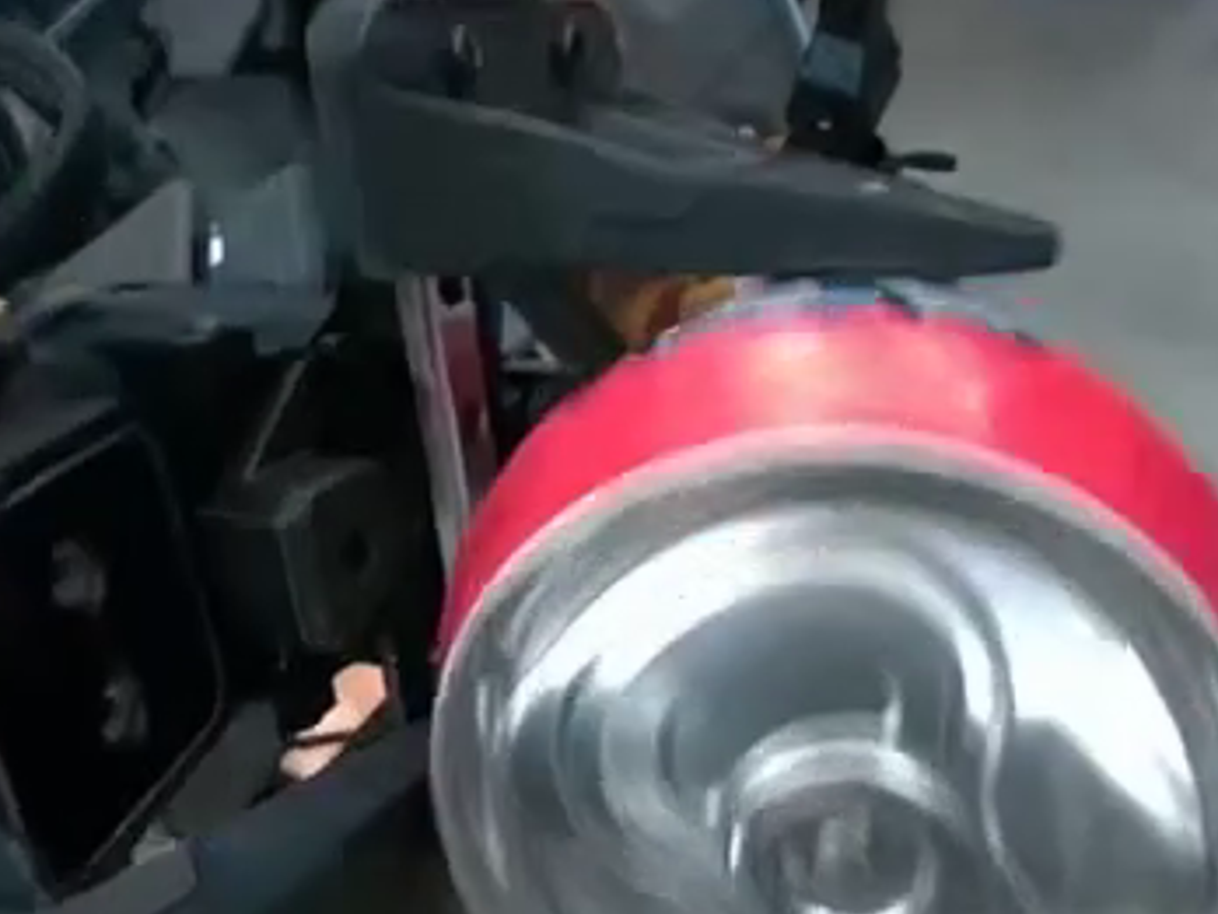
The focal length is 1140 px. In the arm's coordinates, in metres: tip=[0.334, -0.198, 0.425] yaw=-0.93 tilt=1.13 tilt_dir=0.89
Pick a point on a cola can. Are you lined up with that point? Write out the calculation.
Cola can: at (862, 786)
Spot straight below the gripper: (849, 751)
Gap right in the picture ≈ 0.010 m
Gap up in the picture ≈ -0.019 m
Picture right, in the arm's axes = (cos(yaw), sin(yaw)) = (cos(-0.93), sin(-0.93)) = (0.598, -0.802)
Picture up, in the arm's axes = (-sin(yaw), cos(yaw)) = (0.802, 0.598)
Move = gap right · picture right + gap up · picture up = 0.010 · (0.598, -0.802) + (-0.019) · (0.802, 0.598) = (-0.009, -0.019) m
Goal = tip + move = (0.334, -0.198) + (-0.009, -0.019) = (0.325, -0.217) m
Distance to move = √((-0.009)² + (-0.019)²) = 0.021 m
Lined up (within 0.02 m)? 0.021 ≥ 0.02, so no
